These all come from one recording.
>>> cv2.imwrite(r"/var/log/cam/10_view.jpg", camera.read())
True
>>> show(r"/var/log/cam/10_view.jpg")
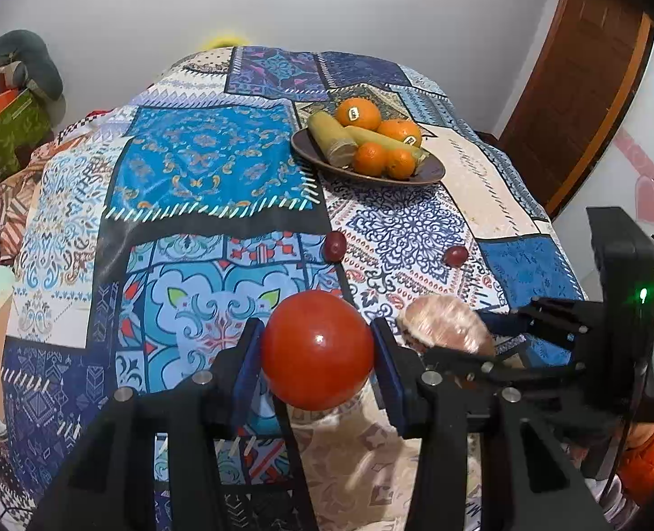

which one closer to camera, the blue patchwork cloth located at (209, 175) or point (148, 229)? Point (148, 229)
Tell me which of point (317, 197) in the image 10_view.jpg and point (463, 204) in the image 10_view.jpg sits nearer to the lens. Point (317, 197) in the image 10_view.jpg
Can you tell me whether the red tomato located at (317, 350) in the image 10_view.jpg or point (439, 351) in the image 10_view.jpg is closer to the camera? The red tomato located at (317, 350) in the image 10_view.jpg
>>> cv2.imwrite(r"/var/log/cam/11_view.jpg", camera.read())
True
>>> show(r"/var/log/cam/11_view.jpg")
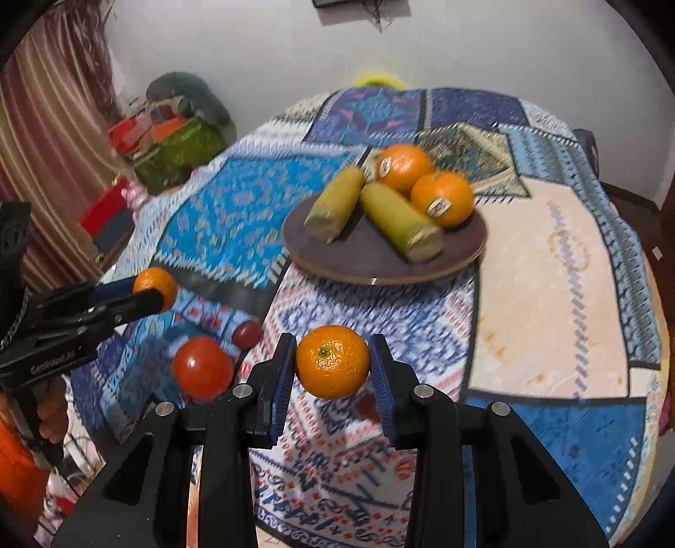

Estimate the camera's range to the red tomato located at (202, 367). Roughly 168mm
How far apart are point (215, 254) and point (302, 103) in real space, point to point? Roughly 397mm
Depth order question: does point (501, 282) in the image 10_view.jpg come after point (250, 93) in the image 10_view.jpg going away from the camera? No
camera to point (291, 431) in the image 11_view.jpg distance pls Roughly 153mm
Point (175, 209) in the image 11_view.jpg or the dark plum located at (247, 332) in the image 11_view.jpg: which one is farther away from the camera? Point (175, 209) in the image 11_view.jpg
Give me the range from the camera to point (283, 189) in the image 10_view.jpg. Roughly 265mm
